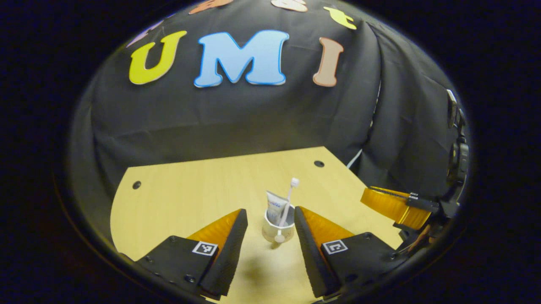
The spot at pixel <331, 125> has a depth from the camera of 60.9 cm.
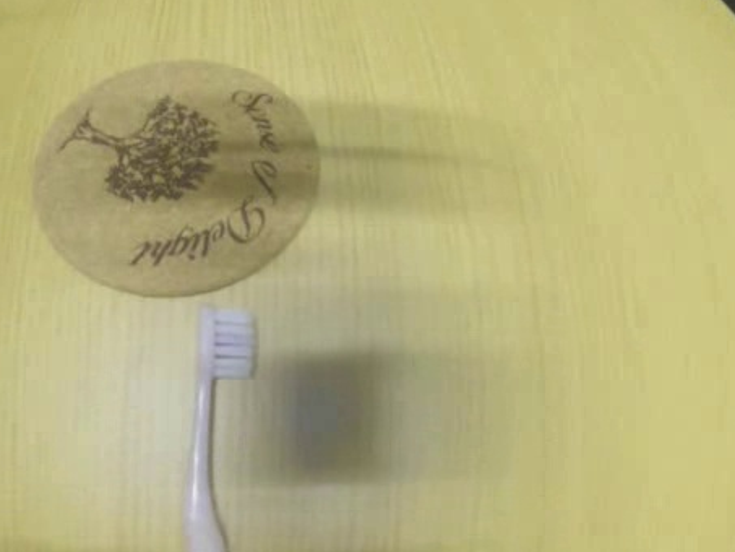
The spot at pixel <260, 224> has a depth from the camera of 15.0 cm.
